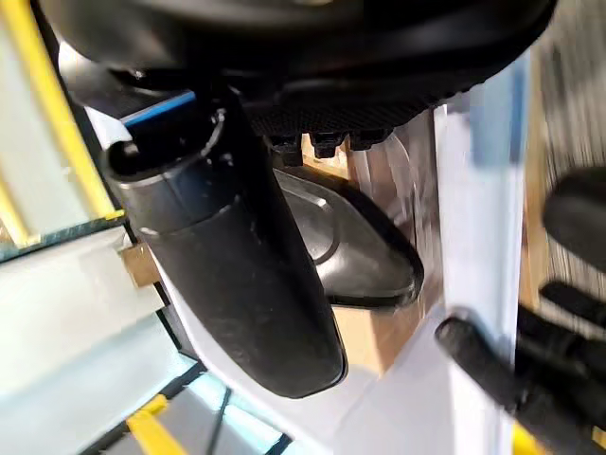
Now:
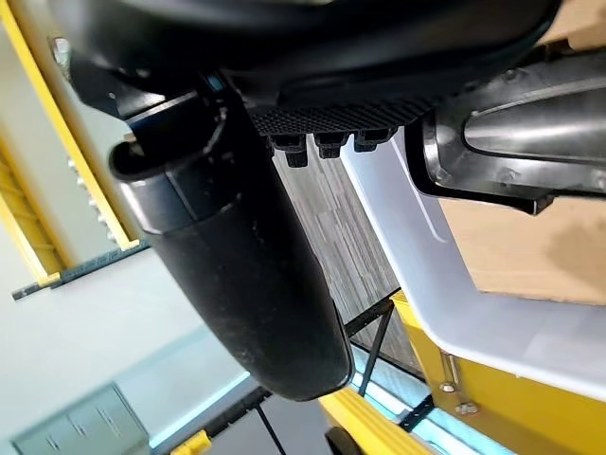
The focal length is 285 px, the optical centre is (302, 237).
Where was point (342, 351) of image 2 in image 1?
on the gripper
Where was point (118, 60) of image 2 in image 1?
on the gripper
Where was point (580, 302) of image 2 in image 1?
hidden
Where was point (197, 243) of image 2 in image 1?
on the gripper
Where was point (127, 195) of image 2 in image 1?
on the gripper
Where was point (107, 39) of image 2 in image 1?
on the gripper
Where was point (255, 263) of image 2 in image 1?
on the gripper
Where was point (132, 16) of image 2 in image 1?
on the gripper
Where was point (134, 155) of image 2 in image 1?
on the gripper
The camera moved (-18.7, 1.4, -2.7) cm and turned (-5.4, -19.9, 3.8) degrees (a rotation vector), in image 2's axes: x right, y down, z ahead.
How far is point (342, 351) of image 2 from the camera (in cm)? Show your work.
In image 1: it moves with the camera, so can't triangulate
Depth ≈ 8.3 cm
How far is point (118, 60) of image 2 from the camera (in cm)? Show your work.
In image 1: it moves with the camera, so can't triangulate
Depth ≈ 4.4 cm
